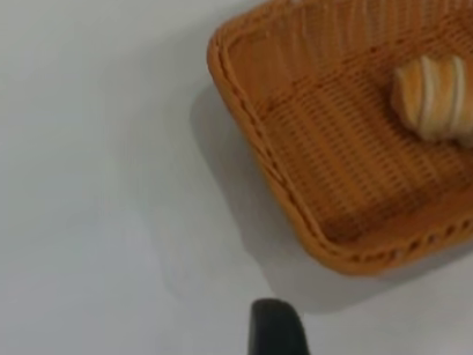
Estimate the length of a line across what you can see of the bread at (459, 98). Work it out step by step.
Real size ≈ 6.0 cm
Endpoints: (456, 140), (463, 58)
Size in the image = √((463 − 456)² + (140 − 58)²) = 82 px
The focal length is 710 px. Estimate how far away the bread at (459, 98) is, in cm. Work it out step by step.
Depth = focal length × real size ÷ size in the image = 710 × 6.0 ÷ 82 = 52.0 cm
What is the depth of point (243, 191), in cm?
53.5
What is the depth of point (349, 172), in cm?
52.7
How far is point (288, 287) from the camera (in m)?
0.503
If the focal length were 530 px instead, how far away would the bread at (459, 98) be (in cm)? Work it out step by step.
Depth = focal length × real size ÷ size in the image = 530 × 6.0 ÷ 82 = 38.8 cm
